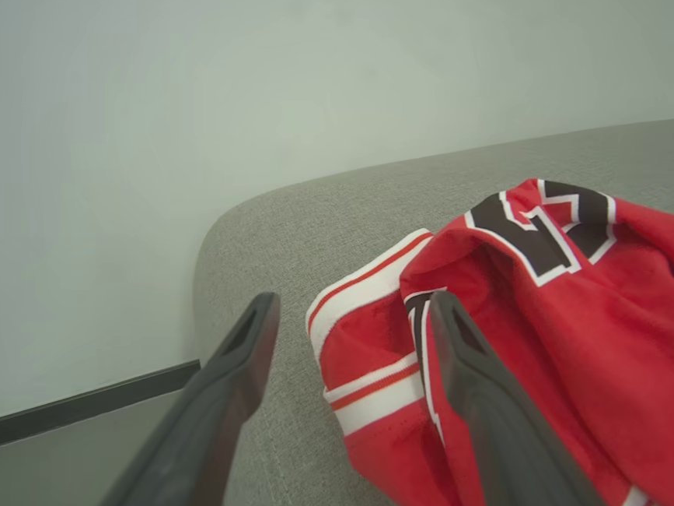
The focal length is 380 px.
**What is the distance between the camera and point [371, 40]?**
From the viewpoint of this photo, point [371, 40] is 41.4 cm away.

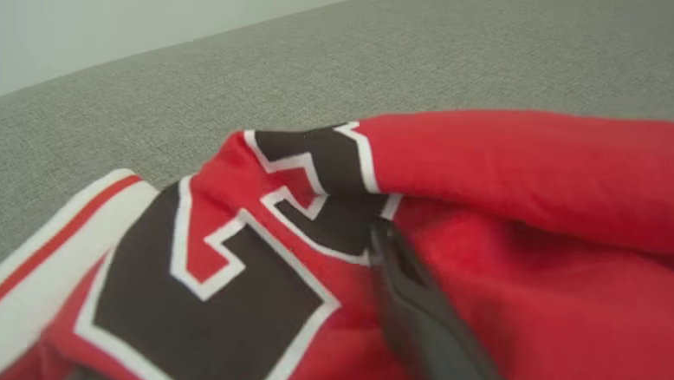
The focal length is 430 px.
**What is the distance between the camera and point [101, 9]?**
From the viewpoint of this photo, point [101, 9] is 34.0 cm away.

